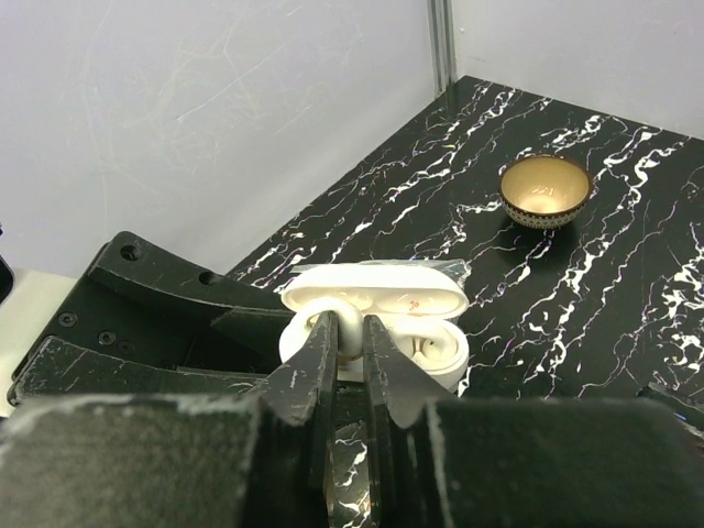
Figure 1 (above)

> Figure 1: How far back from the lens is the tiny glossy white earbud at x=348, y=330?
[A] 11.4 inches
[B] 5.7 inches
B
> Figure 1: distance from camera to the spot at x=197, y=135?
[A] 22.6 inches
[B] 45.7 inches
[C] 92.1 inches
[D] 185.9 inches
A
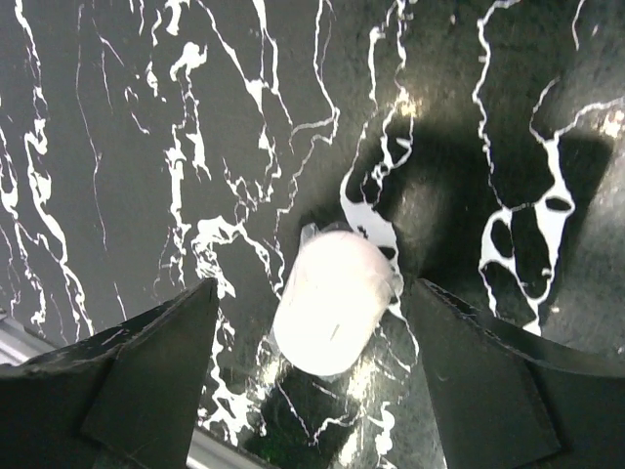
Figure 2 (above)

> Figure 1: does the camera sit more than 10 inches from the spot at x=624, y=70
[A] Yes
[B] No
A
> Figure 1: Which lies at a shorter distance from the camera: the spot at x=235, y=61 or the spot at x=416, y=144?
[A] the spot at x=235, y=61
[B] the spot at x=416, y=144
A
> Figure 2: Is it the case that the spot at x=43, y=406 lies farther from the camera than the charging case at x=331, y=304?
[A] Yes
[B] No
B
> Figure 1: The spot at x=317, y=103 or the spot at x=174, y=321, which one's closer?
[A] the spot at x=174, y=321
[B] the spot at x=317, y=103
A
